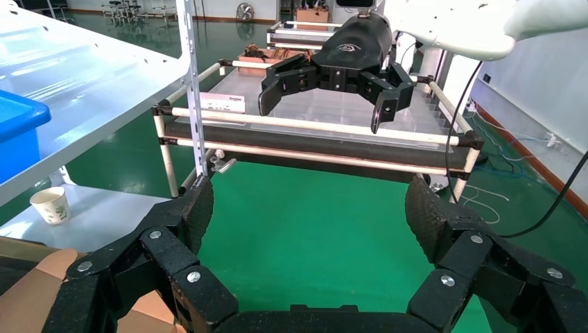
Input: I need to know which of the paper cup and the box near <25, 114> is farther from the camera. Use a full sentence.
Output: In this photo, of the paper cup and the box near <25, 114>, the more distant one is the paper cup.
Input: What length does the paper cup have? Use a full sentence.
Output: At its longest, the paper cup measures roughly 9.3 centimetres.
